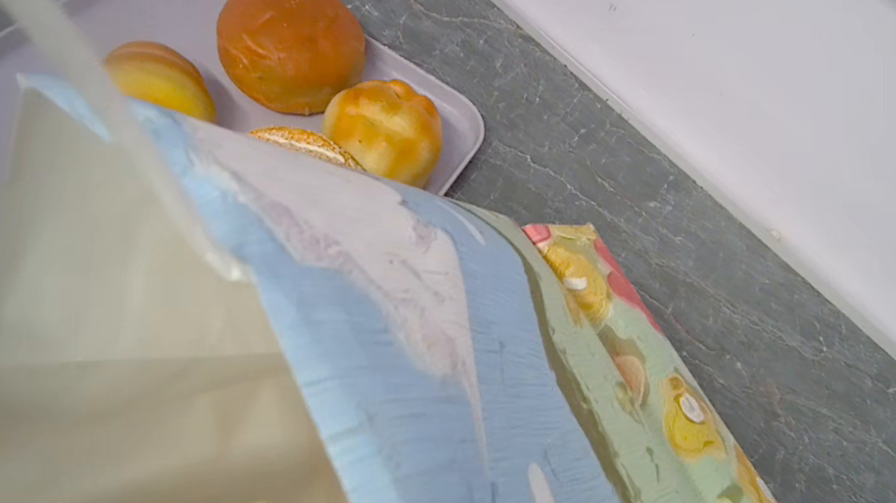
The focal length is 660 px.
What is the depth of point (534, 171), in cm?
48.0
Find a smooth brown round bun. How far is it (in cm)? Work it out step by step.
Position in the image: (293, 43)
Endpoints: (237, 86), (339, 1)
Span in the image = sqrt((339 - 237)^2 + (86 - 1)^2) = 133 px
Physical span ≈ 8.6 cm
Distance from the camera = focal length * physical span / span in the image = 660 * 8.6 / 133 = 42.7 cm
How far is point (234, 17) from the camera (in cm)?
41.9
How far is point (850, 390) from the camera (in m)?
0.456
